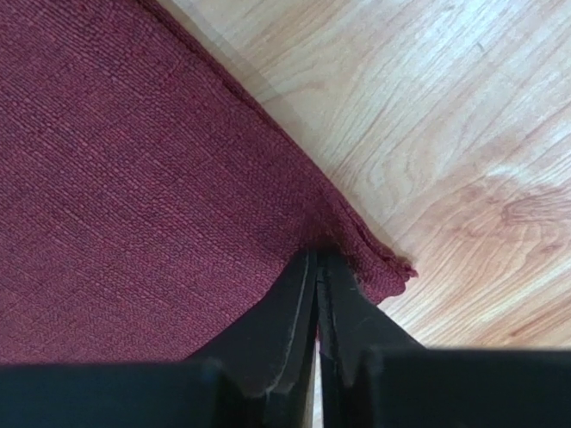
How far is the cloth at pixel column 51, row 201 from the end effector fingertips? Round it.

7 cm

